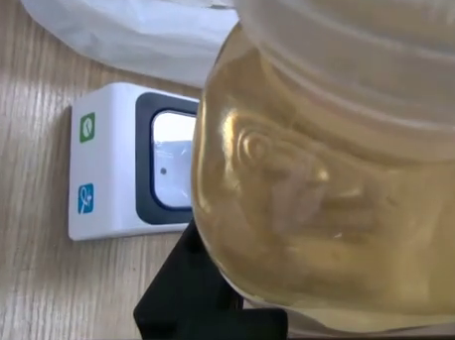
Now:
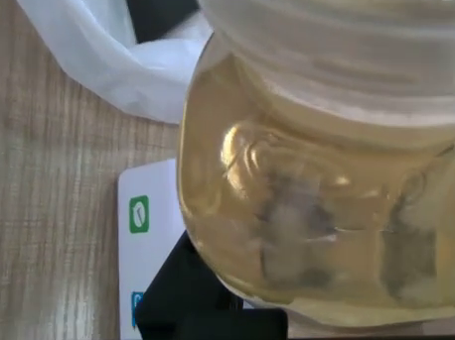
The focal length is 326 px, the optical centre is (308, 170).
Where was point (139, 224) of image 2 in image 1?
[87, 134]
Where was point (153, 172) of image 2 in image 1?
[100, 96]
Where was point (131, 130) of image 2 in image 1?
[86, 71]
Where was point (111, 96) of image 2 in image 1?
[69, 39]
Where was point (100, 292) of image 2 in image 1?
[53, 190]
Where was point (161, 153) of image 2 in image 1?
hidden
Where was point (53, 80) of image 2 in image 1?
[20, 23]
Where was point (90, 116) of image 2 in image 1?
[51, 55]
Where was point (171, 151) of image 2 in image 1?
hidden
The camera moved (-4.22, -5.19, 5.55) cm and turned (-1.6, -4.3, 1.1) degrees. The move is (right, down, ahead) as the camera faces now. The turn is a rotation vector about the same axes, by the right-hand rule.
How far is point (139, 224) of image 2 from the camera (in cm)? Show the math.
In image 1: (87, 134)
Lens distortion: small
Corrected for the turn = (87, 134) rotated by (1.6, 4.3, -1.1) degrees = (120, 130)
Parallax in y = 130 − 224 = -94 px
Pixels from centre = 130 − 170 = -40 px
Depth = (focal length × move down − pixels from centre × move ahead) ÷ parallax = (326 × (-5.19) − (-40) × 5.55) ÷ (-94) = (-1691.94 − (-222)) ÷ (-94) = -1469.94 ÷ (-94) = 15.6 cm
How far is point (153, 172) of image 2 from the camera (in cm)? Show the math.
In image 1: (100, 96)
Lens distortion: small
Corrected for the turn = (100, 96) rotated by (1.6, 4.3, -1.1) degrees = (130, 93)
Parallax in y = 93 − 172 = -79 px
Pixels from centre = 93 − 170 = -77 px
Depth = (focal length × move down − pixels from centre × move ahead) ÷ parallax = (326 × (-5.19) − (-77) × 5.55) ÷ (-79) = (-1691.94 − (-427.35)) ÷ (-79) = -1264.59 ÷ (-79) = 16.0 cm
